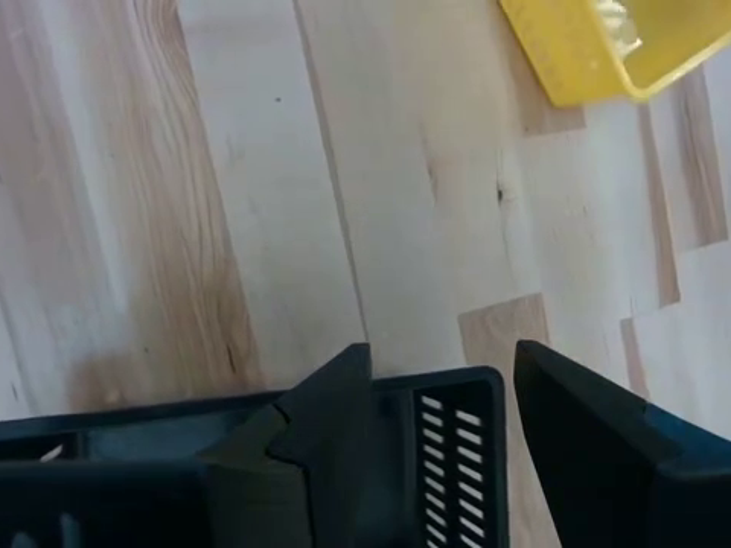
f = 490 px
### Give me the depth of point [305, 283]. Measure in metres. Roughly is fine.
0.20m or so.

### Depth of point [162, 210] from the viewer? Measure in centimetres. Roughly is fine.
That's 19cm.

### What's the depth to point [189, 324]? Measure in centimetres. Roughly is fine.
Looks like 19cm.

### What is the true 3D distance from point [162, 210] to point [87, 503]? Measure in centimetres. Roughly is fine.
I'd say 16cm.

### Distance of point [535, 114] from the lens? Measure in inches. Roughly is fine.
Estimated at 9in.

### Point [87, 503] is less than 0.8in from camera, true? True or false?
false

